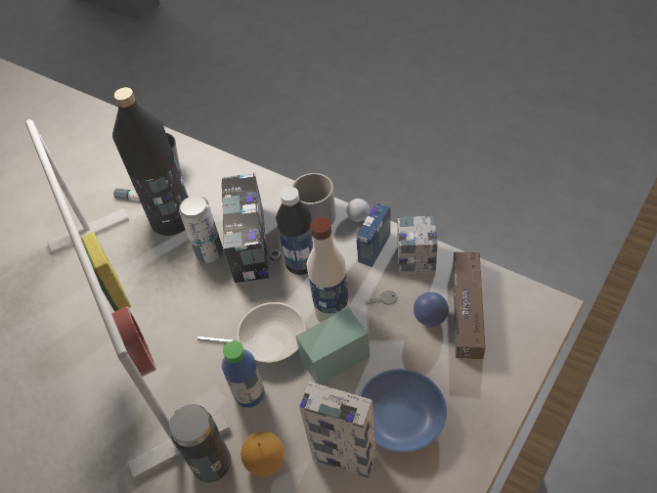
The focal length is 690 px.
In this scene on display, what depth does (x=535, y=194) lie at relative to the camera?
231.4 centimetres

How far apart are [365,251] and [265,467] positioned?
0.411m

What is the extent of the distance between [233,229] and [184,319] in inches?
7.10

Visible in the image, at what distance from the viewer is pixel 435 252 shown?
1168mm

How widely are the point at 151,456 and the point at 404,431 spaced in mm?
383

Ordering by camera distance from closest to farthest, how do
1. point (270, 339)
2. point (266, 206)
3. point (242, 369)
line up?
point (242, 369) < point (270, 339) < point (266, 206)

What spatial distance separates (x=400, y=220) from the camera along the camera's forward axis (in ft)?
3.899

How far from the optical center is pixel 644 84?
259.9cm

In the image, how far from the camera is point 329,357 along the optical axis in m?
1.052

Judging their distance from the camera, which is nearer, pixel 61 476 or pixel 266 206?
pixel 61 476

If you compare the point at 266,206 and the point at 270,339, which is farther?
the point at 266,206

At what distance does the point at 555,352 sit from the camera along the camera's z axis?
1.103 metres

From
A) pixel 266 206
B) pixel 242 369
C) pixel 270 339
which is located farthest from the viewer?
pixel 266 206

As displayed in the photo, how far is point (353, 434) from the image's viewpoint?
2.925 ft

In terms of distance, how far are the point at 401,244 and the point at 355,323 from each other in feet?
0.550

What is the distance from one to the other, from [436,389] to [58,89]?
3.829ft

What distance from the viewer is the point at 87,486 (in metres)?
1.021

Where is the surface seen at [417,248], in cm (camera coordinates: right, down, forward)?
(14.9, 0.4, 116.1)

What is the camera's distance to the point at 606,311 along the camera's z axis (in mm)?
607

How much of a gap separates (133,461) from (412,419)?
1.396 feet

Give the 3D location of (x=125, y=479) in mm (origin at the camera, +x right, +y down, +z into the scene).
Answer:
(-305, 351, 1024)

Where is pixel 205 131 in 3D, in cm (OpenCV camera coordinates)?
(-47.4, -44.4, 264.4)
